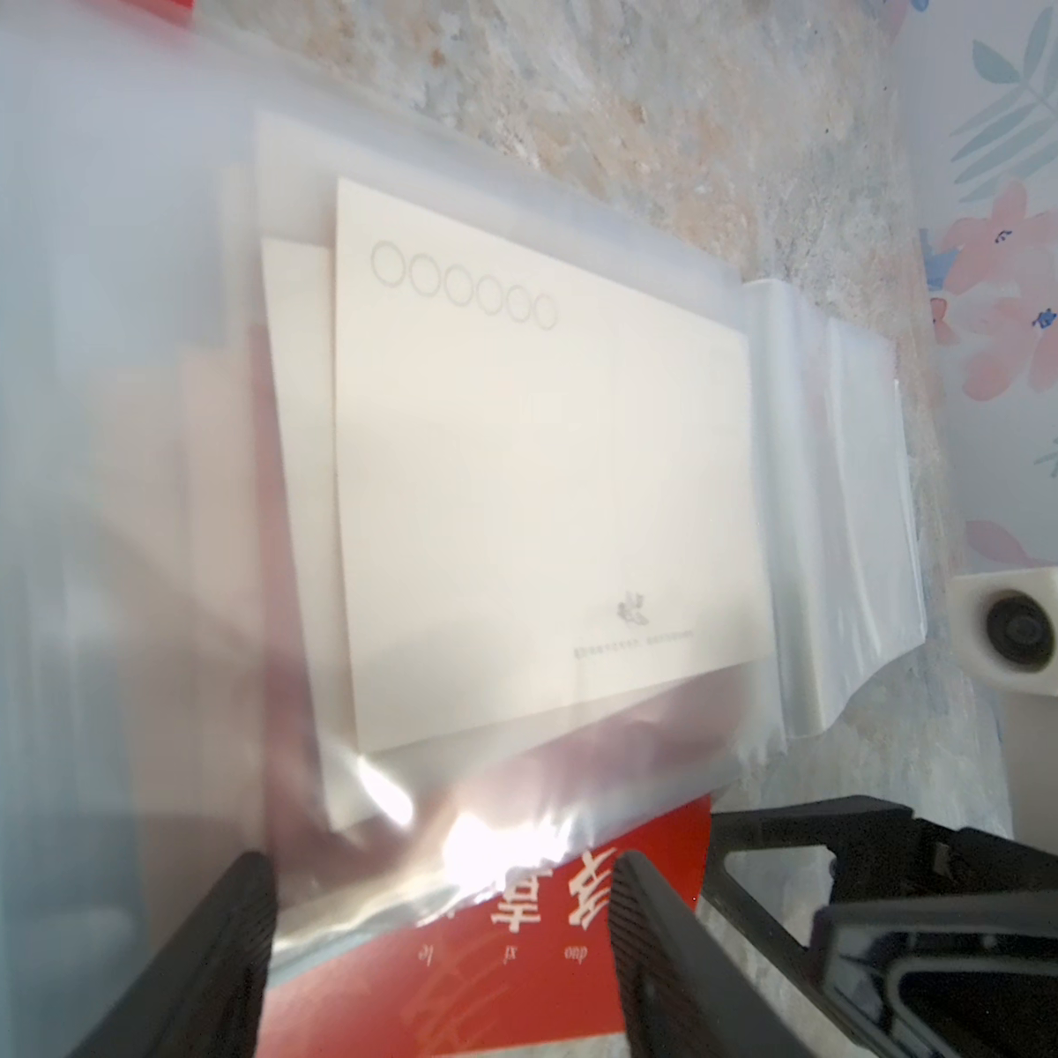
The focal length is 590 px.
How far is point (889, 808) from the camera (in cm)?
18.5
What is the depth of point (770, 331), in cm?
20.2
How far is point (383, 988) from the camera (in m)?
0.11
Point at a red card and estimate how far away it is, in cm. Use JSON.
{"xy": [499, 975], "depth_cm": 13.1}
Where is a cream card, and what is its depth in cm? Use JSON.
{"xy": [553, 531], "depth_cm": 12.4}
